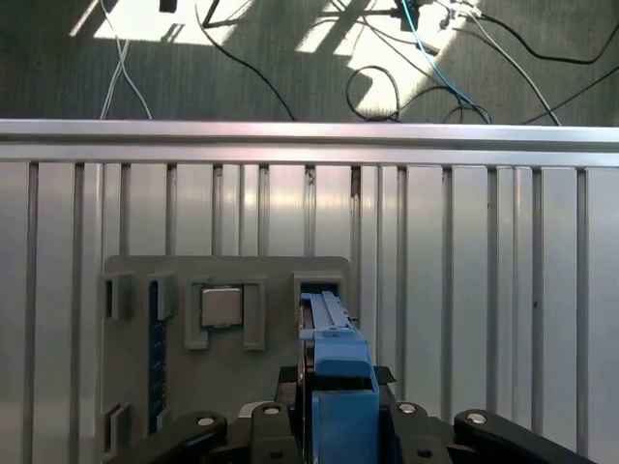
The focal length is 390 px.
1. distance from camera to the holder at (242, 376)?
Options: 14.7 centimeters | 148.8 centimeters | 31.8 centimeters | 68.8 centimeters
31.8 centimeters
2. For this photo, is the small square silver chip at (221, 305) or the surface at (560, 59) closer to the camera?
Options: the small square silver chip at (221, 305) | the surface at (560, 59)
the small square silver chip at (221, 305)
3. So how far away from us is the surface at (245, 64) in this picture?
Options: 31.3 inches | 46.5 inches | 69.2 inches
46.5 inches
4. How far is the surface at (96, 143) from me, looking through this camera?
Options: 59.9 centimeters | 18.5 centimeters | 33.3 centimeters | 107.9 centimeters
33.3 centimeters
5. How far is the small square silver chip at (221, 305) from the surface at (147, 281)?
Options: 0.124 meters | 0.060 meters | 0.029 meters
0.060 meters
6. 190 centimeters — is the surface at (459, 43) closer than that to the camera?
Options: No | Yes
Yes
